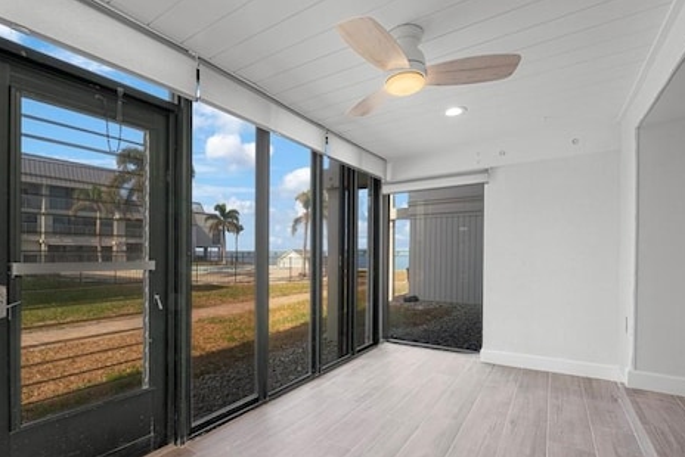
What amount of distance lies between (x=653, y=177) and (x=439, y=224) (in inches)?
76.2

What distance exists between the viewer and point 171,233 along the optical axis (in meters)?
2.08

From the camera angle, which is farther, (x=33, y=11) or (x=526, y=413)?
(x=526, y=413)

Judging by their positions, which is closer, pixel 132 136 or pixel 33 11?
pixel 33 11

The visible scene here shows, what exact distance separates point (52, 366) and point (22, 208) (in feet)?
2.51

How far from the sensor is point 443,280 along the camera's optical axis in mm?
4589

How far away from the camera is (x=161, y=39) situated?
6.52 ft

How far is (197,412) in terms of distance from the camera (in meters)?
2.29

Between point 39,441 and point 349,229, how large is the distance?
3.22 metres

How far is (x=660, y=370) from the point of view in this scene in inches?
120

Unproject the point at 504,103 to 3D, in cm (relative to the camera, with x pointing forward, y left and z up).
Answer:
(316, -124, 97)

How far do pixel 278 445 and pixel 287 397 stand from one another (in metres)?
0.73

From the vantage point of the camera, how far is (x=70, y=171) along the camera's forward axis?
164 cm

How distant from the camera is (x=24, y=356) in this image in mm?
1422

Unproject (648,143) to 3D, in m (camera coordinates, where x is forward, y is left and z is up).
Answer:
(3.16, -2.27, 0.62)

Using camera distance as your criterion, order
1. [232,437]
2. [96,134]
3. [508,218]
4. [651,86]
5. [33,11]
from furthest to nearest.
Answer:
[508,218] > [651,86] > [232,437] > [96,134] > [33,11]

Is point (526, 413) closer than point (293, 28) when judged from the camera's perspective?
No

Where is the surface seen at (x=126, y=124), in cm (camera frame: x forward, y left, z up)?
(190, 121, 58)

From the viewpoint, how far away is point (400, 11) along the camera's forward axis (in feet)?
6.29

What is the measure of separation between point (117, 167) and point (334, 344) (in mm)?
2771

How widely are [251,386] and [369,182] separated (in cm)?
285

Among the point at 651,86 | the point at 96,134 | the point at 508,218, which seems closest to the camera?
the point at 96,134

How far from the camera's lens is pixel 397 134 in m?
3.83
